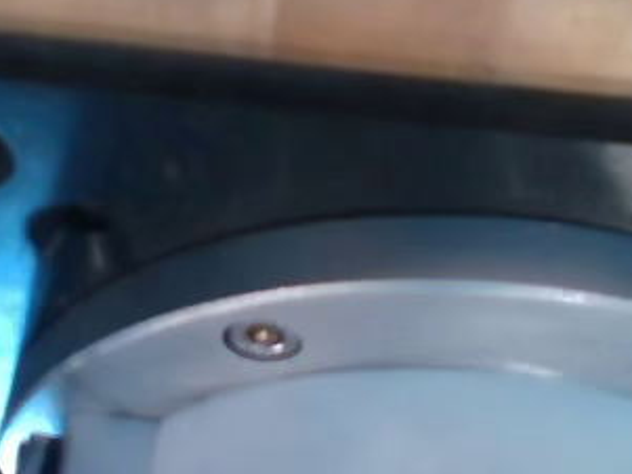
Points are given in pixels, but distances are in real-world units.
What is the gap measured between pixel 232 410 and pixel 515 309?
3.3 centimetres

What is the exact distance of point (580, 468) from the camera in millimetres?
131

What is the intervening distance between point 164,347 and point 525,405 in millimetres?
39

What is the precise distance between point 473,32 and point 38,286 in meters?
0.07

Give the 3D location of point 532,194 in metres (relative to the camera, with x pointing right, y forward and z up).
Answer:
(0.022, 0.135, 0.004)

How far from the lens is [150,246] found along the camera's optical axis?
0.15m

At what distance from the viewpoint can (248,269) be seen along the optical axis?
0.429ft

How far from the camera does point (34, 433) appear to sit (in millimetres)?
152

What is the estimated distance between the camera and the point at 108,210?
0.15 m

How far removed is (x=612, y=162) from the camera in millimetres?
133

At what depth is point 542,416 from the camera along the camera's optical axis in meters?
0.13

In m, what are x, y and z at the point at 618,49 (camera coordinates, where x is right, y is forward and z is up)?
(0.029, 0.127, 0.018)

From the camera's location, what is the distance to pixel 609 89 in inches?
5.18

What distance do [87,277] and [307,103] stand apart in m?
0.04

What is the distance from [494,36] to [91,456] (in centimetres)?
6.6

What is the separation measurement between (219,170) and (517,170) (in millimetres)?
32

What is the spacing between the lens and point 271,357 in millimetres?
140

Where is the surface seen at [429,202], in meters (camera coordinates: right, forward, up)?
(0.011, 0.131, 0.004)
